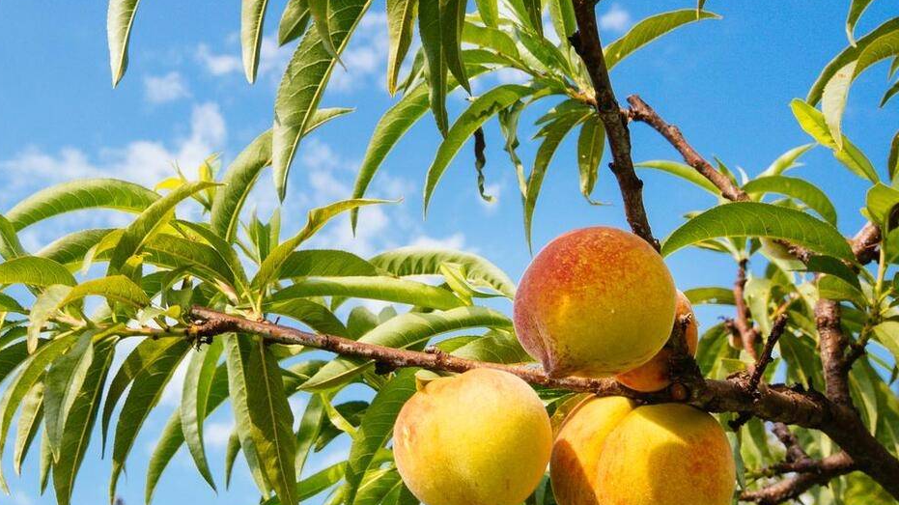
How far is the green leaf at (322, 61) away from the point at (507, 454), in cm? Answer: 17.1
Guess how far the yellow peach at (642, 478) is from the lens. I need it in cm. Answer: 50.9
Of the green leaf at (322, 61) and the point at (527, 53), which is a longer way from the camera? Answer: point at (527, 53)
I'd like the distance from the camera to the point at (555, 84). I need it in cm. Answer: 69.5
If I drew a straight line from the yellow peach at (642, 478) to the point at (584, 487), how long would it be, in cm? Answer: 2.2
